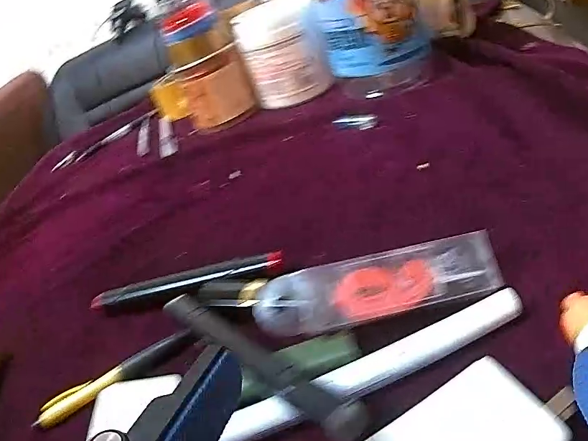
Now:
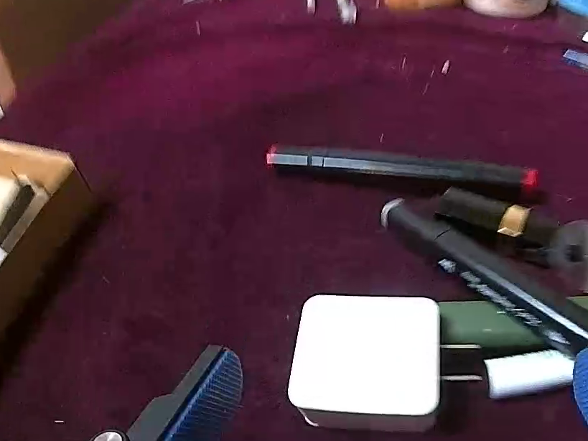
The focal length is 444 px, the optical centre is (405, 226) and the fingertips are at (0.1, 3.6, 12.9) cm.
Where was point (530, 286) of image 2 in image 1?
[247, 346]
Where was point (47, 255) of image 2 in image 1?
out of view
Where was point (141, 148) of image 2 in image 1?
[26, 311]
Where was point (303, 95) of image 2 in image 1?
[131, 237]
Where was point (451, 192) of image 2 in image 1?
[207, 285]
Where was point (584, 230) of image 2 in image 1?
[291, 283]
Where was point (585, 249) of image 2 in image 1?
[294, 299]
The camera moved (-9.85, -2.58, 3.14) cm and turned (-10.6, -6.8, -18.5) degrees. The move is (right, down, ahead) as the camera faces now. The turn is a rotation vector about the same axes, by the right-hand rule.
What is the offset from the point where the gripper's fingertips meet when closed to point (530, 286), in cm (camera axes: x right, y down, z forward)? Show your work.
Same point in image 1: (247, 346)
Lens distortion: large, but it mostly cancels out here
Without the rotation = (247, 346) rotated by (10.6, 6.8, 18.5) degrees = (291, 215)
Shift in x = 291 - 530 = -239 px
Pixels from centre = 291 - 405 = -114 px
Depth = (focal length · move right - pixels from centre · move ahead) / shift = (444 · (-9.85) - (-114) · 3.14) / (-239) = (-4373.4 - (-357.96)) / (-239) = -4015.44 / (-239) = 16.8 cm
Right of the camera ≈ 4.9 cm
Down from the camera ≈ 2.3 cm
Offset = (right, down, depth) - fingertips = (4.9, 2.3, 16.8) - (0.1, 3.6, 12.9) = (4.8, -1.3, 3.9) cm
Between the fingers? no
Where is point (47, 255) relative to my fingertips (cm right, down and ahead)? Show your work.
Same point in image 1: out of view, so can't triangulate
Depth ≈ 19.9 cm
Right of the camera ≈ -21.2 cm
Down from the camera ≈ 1.7 cm
Offset = (right, down, depth) - fingertips = (-21.2, 1.7, 19.9) - (0.1, 3.6, 12.9) = (-21.3, -1.9, 7.0) cm
Between the fingers? no
